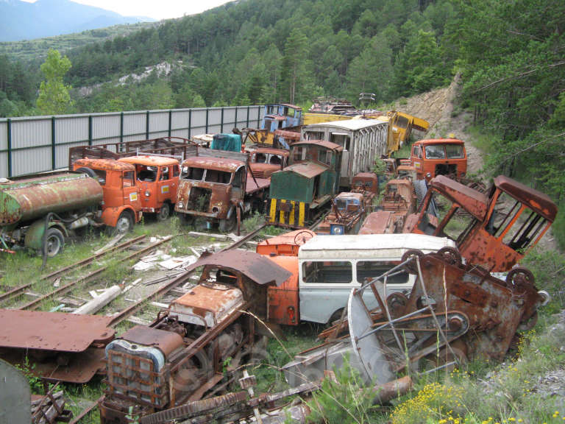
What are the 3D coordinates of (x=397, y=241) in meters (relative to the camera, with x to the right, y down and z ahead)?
(2.01, 0.52, 8.16)

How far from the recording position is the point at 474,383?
17.7 feet

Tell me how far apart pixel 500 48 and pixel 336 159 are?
626 centimetres

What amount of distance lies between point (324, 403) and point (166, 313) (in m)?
3.08

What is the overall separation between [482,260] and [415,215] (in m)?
3.63

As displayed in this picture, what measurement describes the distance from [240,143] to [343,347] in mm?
17259

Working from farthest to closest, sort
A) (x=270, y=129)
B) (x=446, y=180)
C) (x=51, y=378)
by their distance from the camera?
(x=270, y=129) > (x=446, y=180) > (x=51, y=378)

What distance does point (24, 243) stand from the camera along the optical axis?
11836 mm

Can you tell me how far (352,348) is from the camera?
6.62 metres

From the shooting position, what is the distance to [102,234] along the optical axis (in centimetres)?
1378

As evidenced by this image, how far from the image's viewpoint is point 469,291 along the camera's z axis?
6.42 meters

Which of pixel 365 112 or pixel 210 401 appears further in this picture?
pixel 365 112

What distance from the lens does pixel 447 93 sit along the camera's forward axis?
35312 millimetres

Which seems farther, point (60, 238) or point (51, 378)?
point (60, 238)

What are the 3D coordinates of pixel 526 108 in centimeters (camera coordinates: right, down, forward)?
(625, -265, 1198)

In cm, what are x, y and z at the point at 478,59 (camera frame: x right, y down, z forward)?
(804, -623, 1916)

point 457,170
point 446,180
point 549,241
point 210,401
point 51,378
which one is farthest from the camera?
point 457,170

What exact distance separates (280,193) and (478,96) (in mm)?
12816

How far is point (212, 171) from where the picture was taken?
601 inches

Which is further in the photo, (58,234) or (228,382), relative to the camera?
(58,234)

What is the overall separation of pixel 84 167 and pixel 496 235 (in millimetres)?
11447

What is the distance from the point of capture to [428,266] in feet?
21.4

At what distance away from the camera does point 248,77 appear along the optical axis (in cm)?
7388
